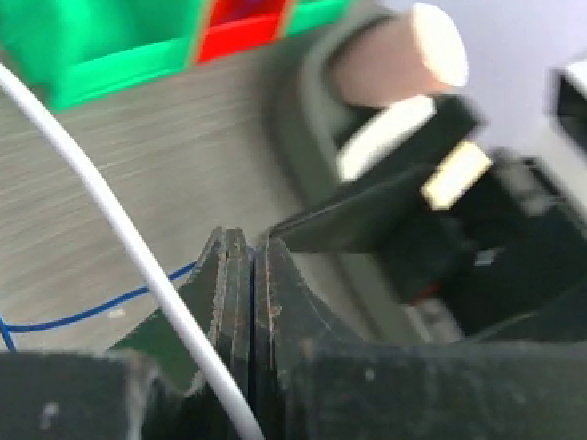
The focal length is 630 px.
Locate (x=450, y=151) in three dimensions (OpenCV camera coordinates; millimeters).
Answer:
(74, -33, 300)

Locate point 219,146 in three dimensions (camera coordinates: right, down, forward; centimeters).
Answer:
(-5.9, -5.9, 49.9)

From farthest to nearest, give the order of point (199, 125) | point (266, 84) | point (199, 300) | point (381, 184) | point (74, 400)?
1. point (266, 84)
2. point (199, 125)
3. point (381, 184)
4. point (199, 300)
5. point (74, 400)

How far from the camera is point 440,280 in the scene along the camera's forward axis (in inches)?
12.54

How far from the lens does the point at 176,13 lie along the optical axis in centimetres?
42.0

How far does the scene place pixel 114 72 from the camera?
1.258ft

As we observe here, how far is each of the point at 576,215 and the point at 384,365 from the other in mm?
271

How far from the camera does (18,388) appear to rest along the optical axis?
0.107ft

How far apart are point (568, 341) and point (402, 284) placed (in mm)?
97

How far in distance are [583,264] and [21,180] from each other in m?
0.30

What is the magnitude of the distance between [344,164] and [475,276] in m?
0.26

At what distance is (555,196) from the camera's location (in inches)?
11.41

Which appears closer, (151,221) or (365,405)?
(365,405)

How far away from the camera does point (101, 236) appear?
1.312 ft

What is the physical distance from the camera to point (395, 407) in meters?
0.03

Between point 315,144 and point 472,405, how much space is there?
0.48 meters

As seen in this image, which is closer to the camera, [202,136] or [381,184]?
[381,184]

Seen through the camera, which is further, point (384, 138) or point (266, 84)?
point (384, 138)

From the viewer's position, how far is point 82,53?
412 millimetres

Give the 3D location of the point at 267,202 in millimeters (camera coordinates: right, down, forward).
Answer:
(-22, -15, 526)

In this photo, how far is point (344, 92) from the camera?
2.067 feet

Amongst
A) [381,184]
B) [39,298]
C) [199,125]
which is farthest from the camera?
[199,125]

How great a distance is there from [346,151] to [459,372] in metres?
0.54
